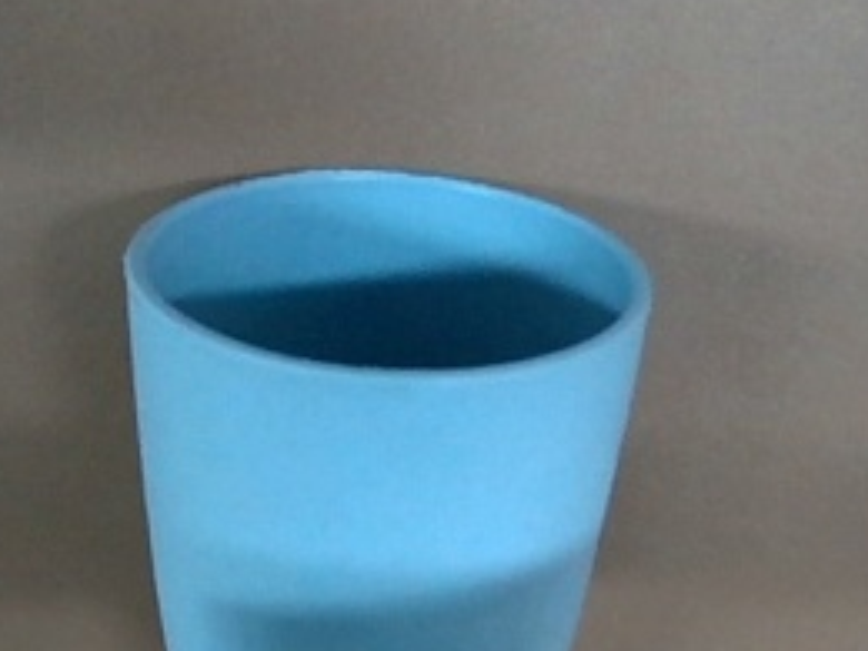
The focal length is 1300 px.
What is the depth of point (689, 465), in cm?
24.4
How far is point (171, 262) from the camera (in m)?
0.216
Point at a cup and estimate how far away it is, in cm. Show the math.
Pixel: (318, 619)
Opposite edges: (151, 535), (599, 535)
Size in the image = 599 - 151 = 448 px
True size ~ 7.1 cm
Distance = focal length * true size / size in the image = 1300 * 7.1 / 448 = 20.6 cm
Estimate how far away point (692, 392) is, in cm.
23.9
